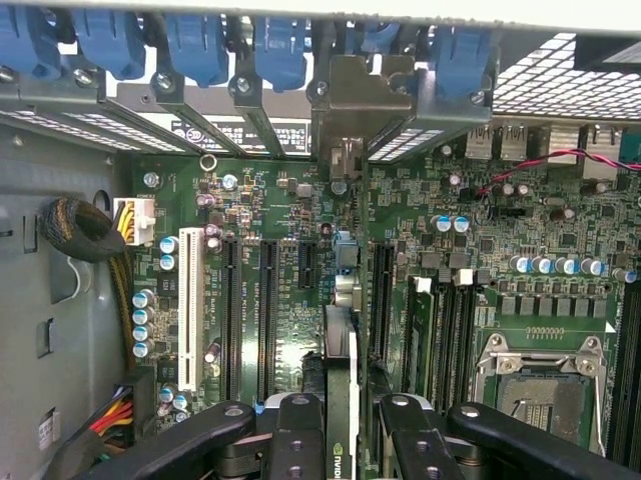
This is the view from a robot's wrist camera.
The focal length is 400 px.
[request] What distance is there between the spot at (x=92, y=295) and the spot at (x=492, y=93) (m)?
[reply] Roughly 0.189 m.
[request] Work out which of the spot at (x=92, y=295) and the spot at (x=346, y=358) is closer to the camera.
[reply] The spot at (x=346, y=358).
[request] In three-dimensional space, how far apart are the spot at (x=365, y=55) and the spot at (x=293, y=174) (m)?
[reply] Roughly 0.115 m.
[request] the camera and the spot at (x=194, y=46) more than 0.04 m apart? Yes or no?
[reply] Yes.
